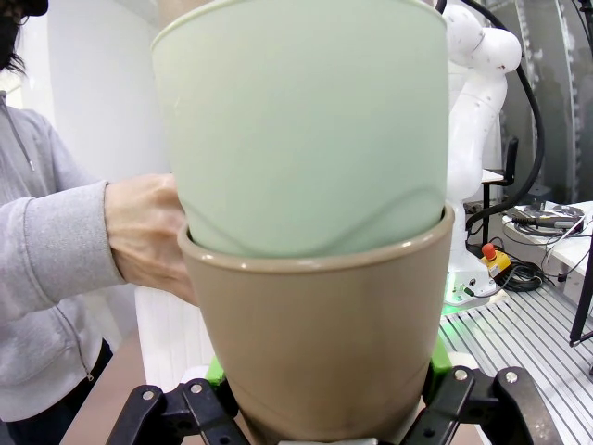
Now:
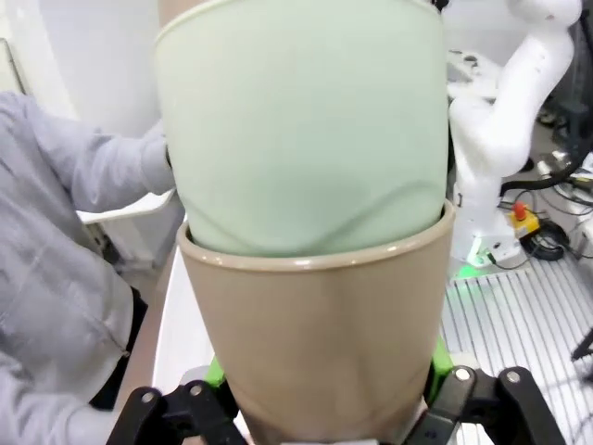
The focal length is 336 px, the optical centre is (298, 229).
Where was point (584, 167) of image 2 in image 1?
[543, 210]
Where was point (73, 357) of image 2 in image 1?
[36, 350]
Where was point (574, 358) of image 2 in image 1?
[573, 340]
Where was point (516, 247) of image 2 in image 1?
[492, 285]
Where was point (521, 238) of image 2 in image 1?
[494, 277]
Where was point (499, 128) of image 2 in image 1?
[453, 156]
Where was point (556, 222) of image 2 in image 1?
[527, 260]
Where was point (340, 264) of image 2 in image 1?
moved
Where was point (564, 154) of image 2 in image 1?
[526, 206]
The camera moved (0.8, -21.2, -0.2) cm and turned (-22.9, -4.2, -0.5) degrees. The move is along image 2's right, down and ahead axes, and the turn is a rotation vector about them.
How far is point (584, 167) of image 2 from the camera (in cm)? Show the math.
In image 1: (543, 210)
Lens distortion: too large to triangulate
Depth by eye ≈ 80.8 cm
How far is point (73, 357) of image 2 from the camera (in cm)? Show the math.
In image 1: (36, 350)
Lens distortion: too large to triangulate
Depth by eye ≈ 47.6 cm
